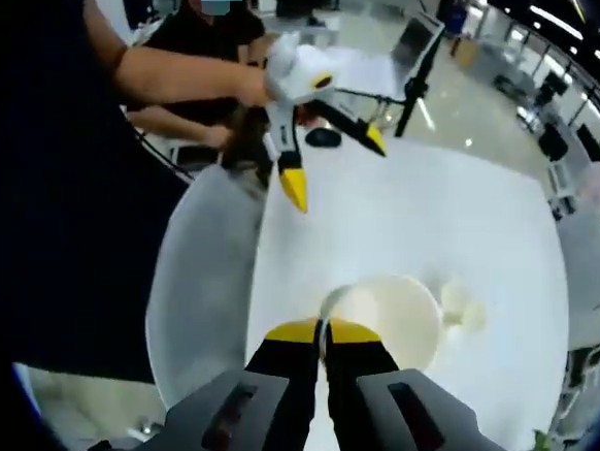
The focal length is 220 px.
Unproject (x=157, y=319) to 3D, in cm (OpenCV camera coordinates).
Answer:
(-22.4, 14.4, 26.2)

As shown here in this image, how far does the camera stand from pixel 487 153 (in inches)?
67.41

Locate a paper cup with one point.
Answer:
(382, 318)

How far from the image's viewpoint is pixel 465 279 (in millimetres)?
403

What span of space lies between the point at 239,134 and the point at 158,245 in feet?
1.818

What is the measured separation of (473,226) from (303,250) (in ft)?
1.534

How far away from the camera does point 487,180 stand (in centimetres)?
53.1

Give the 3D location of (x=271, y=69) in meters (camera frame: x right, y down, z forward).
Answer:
(-0.035, -0.171, 0.196)

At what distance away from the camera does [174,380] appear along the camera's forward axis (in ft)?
0.853

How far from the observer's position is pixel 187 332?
0.314 meters

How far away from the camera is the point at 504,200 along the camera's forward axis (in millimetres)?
498

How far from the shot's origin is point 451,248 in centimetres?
43.8

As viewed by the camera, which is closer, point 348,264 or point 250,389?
point 250,389

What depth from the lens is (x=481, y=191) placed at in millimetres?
510

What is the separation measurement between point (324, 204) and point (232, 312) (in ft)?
1.019

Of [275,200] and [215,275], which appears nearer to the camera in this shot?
[215,275]

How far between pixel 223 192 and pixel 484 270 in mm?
641

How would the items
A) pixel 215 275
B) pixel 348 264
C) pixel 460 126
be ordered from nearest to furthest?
1. pixel 215 275
2. pixel 348 264
3. pixel 460 126
